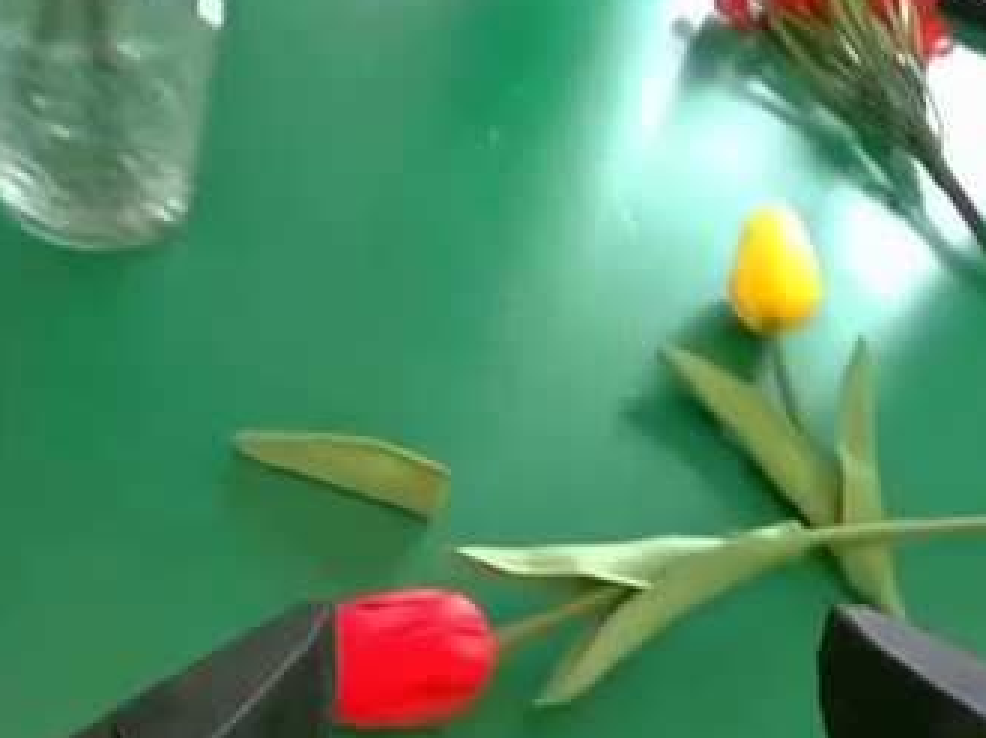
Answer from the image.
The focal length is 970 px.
Turning the photo 90 degrees so its left edge becomes the bottom, would the loose green leaf be below or above the gripper? below
Suppose the picture is rotated 180 degrees. Which side of the gripper would the loose green leaf then be on, left or right? right
